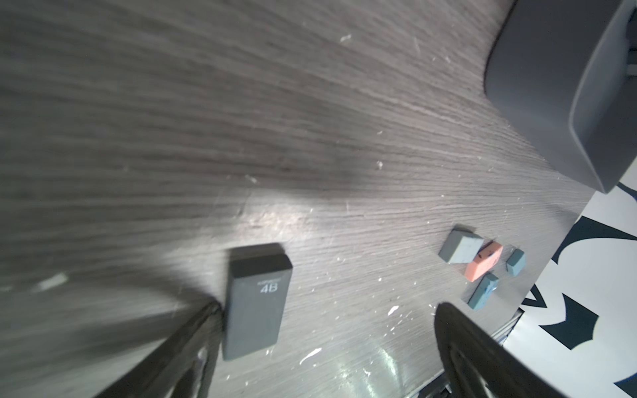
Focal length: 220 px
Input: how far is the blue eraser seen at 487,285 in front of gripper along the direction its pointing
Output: Around 0.133 m forward.
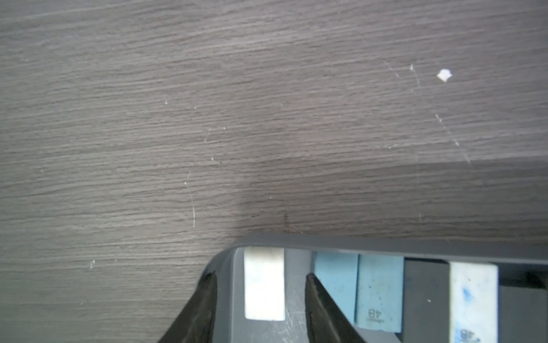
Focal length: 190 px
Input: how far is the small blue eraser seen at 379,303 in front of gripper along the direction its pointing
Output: Around 0.006 m forward.
